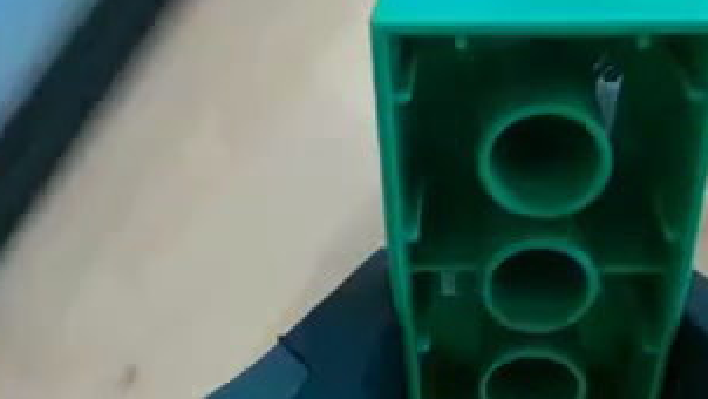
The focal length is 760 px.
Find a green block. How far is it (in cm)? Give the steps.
Location: (552, 57)
Endpoints: (385, 219), (699, 219)
Span in pixels = 699 - 385 = 314 px
Actual span ~ 3.1 cm
Distance from the camera = focal length * actual span / span in pixels = 760 * 3.1 / 314 = 7.5 cm
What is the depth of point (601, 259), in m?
0.078
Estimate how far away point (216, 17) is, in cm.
28.7
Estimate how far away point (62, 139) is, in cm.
27.0
